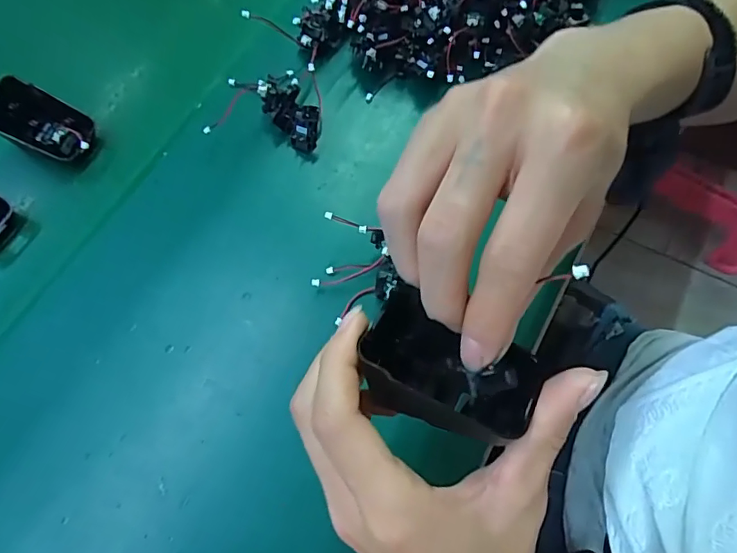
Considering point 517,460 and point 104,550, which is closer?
point 517,460

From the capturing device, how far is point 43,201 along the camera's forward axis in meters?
0.386

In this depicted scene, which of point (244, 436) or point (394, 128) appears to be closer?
point (244, 436)

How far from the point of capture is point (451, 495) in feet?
0.610

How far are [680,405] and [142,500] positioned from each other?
1.146 ft

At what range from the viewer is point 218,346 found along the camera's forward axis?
0.329m

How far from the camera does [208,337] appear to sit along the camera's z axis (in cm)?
33.1

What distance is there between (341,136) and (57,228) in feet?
0.736

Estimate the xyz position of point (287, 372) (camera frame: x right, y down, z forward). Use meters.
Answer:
(-0.051, 0.061, 0.322)

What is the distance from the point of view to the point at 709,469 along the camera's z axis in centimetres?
30.1

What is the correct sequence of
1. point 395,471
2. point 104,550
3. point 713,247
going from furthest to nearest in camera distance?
point 713,247, point 104,550, point 395,471

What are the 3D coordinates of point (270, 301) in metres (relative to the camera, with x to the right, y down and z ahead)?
(-0.066, 0.017, 0.340)

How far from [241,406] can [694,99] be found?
304 millimetres

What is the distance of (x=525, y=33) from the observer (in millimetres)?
395

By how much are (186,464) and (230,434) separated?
0.097ft

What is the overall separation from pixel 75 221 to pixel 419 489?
336 millimetres

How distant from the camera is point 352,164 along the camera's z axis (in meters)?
0.379

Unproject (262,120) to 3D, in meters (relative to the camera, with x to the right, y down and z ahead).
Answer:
(-0.079, -0.117, 0.382)

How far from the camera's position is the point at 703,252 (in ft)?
3.589

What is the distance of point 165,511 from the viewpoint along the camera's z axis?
0.959 feet

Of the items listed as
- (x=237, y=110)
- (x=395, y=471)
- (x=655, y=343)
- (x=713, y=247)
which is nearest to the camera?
(x=395, y=471)

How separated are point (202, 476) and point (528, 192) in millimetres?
250

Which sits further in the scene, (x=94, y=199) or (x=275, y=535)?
(x=94, y=199)
